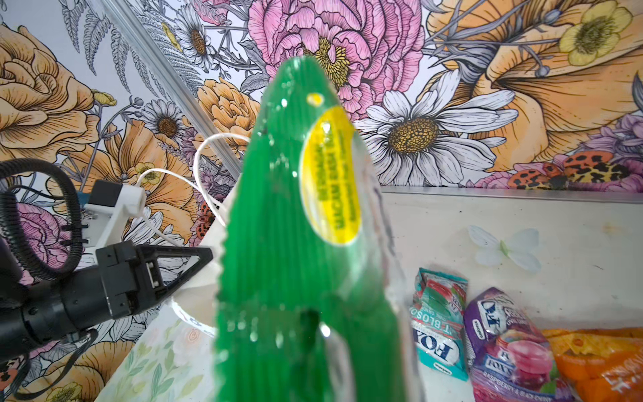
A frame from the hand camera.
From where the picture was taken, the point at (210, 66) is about 585 mm away.
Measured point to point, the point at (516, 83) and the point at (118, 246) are 570 mm apart.
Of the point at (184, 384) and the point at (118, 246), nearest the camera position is the point at (118, 246).
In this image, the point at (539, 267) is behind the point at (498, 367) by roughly 104 mm.
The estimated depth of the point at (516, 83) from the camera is 351 mm.
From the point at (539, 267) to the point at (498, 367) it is 203 mm.
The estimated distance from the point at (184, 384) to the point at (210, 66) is 705 mm.
